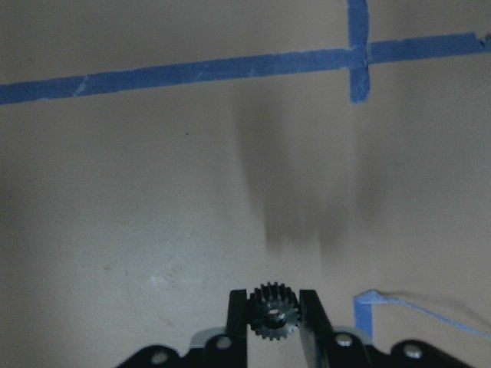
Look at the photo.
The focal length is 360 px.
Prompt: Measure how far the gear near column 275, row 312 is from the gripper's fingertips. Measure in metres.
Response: around 0.010 m

